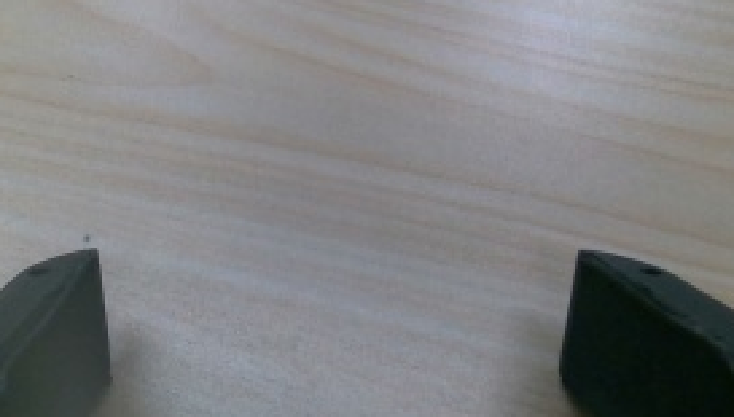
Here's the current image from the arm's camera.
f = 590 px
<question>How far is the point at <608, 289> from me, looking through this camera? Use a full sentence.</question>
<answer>The camera depth at the point at <608, 289> is 8.5 cm.</answer>
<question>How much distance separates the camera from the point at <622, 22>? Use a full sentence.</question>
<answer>Measured from the camera, the point at <622, 22> is 15.6 cm away.</answer>
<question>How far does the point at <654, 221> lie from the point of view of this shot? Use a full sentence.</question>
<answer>The estimated depth of the point at <654, 221> from the camera is 12.6 cm.</answer>
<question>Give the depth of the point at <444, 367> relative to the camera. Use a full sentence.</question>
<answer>The point at <444, 367> has a depth from the camera of 10.4 cm.</answer>
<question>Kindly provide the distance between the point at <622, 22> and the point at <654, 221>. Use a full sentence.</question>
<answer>The point at <654, 221> lies at a distance from the point at <622, 22> of about 5.7 cm.</answer>
